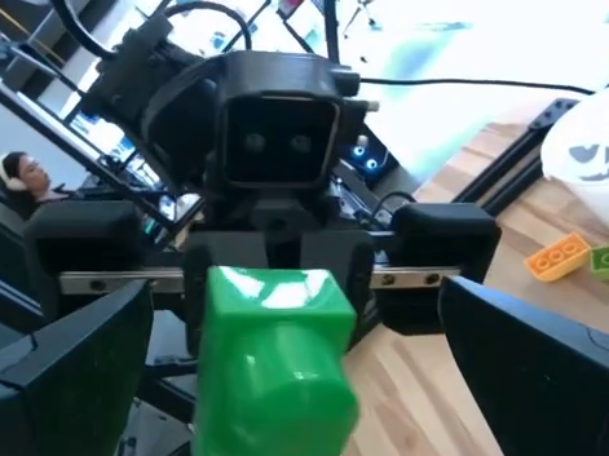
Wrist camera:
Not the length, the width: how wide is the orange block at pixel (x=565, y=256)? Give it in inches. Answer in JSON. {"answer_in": 1.4}
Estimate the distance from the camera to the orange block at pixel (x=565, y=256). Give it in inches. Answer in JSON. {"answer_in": 19.0}
